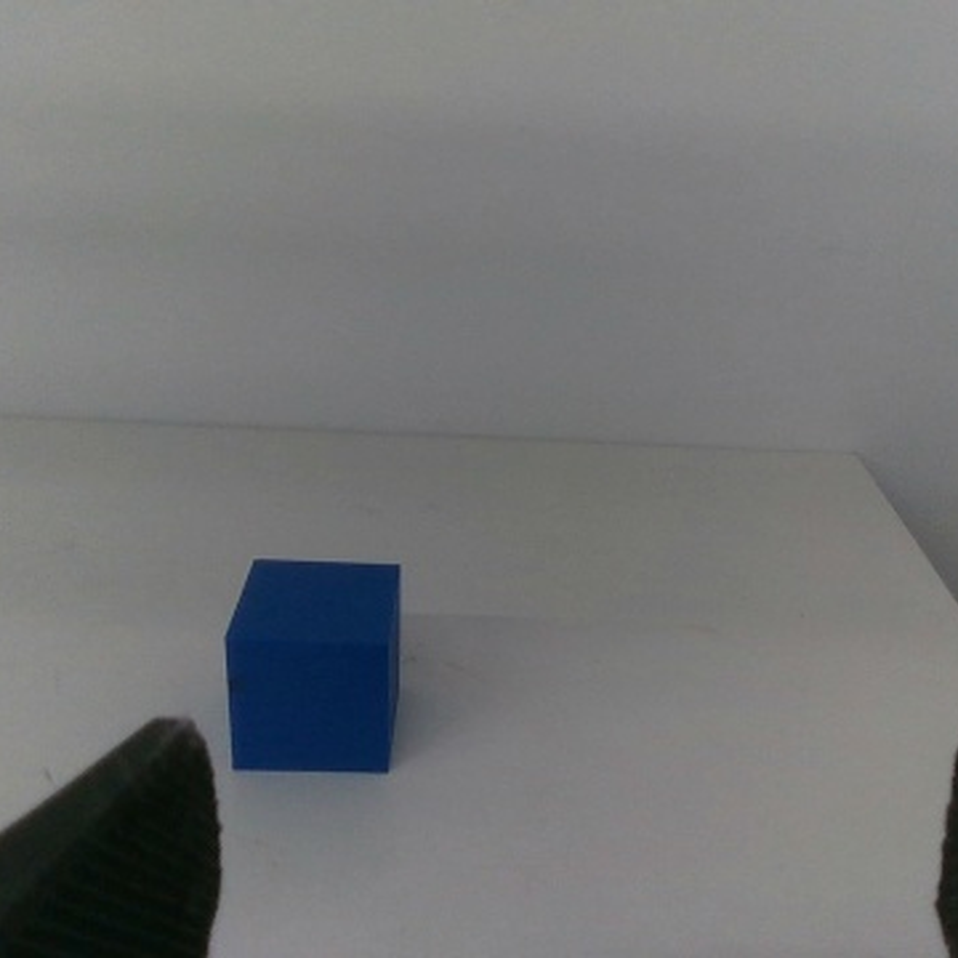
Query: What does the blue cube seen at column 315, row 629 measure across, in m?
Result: 0.052 m.
